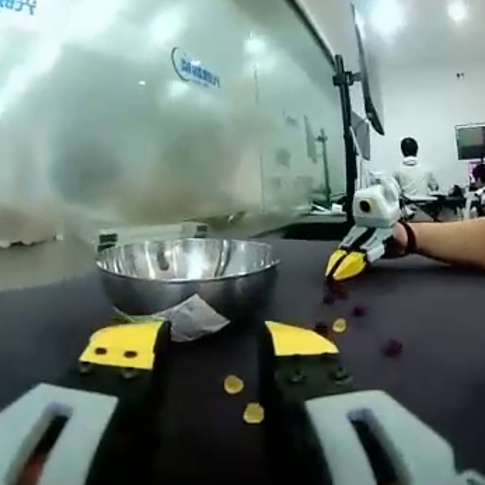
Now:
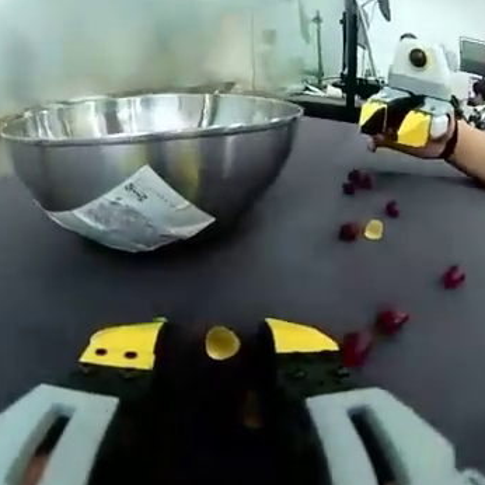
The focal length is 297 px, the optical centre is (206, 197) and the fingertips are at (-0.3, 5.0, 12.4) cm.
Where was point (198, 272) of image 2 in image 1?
[223, 355]
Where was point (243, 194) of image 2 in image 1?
[249, 306]
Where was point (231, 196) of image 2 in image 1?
[241, 308]
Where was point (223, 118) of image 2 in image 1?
[234, 261]
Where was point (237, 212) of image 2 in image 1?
[246, 316]
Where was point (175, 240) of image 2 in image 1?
[207, 334]
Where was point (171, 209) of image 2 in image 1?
[206, 316]
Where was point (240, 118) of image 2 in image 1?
[245, 261]
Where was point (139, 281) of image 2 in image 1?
[184, 361]
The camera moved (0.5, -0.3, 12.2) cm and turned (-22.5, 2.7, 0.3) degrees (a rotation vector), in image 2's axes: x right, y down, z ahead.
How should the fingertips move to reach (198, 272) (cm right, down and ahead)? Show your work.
Same point in image 1: (223, 355)
Lens distortion: too large to triangulate
Depth by eye ≈ 17.3 cm
Right of the camera = (x − centre x) × depth ÷ focal length = (198 − 206) × 17.3 ÷ 297 = -0.5 cm
Down from the camera = (y − centre y) × depth ÷ focal length = (272 − 197) × 17.3 ÷ 297 = 4.4 cm
From the fingertips = (right, down, depth) − fingertips = (-0.5, 4.4, 17.3) − (-0.3, 5.0, 12.4) = (-0.2, -0.6, 4.9) cm
Is that point where the fingertips would close? no
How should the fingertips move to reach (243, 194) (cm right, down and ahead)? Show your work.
Same point in image 1: (249, 306)
Lens distortion: too large to triangulate
Depth by eye ≈ 14.7 cm
Right of the camera = (x − centre x) × depth ÷ focal length = (243 − 206) × 14.7 ÷ 297 = 1.8 cm
Down from the camera = (y − centre y) × depth ÷ focal length = (194 − 197) × 14.7 ÷ 297 = -0.1 cm
From the fingertips = (right, down, depth) − fingertips = (1.8, -0.1, 14.7) − (-0.3, 5.0, 12.4) = (2.1, -5.1, 2.3) cm
Is that point where the fingertips would close? no
